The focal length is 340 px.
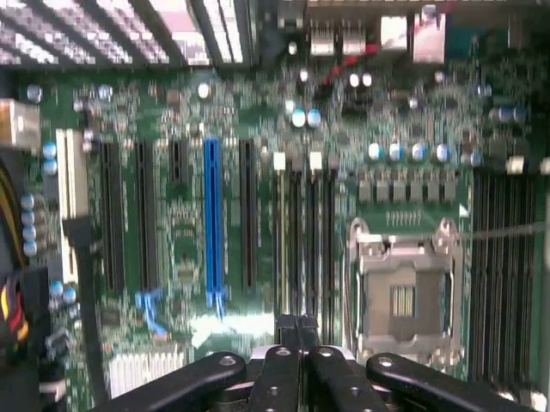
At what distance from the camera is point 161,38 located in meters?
0.161

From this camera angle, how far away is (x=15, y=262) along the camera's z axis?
201 mm

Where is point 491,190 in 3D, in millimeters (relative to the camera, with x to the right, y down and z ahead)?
(134, -12, 207)

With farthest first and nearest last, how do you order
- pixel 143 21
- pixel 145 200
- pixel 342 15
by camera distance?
1. pixel 145 200
2. pixel 342 15
3. pixel 143 21

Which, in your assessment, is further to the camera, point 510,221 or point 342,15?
point 510,221

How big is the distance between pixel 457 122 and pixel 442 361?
0.492 feet

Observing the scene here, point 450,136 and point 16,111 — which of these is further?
point 450,136

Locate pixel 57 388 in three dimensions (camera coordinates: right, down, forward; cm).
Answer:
(-13.3, 11.0, 20.5)

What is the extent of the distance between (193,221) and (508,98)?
0.209 metres

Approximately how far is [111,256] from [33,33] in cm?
11.9

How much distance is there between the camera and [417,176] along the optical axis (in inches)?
8.18

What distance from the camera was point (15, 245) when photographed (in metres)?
0.199

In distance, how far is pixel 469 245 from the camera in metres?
0.211

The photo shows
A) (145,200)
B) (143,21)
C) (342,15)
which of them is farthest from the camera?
(145,200)

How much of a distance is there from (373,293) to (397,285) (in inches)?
0.62

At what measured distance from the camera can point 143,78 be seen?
20.1 cm

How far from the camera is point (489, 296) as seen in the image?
8.31 inches

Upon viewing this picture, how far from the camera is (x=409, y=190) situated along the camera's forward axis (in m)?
0.204

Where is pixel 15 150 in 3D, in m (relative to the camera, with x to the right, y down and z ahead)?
(-0.150, -0.035, 0.194)

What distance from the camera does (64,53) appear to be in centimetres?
17.6

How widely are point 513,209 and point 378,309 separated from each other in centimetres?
10.4

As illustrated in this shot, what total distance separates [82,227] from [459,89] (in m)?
0.237

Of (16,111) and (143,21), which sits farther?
(16,111)
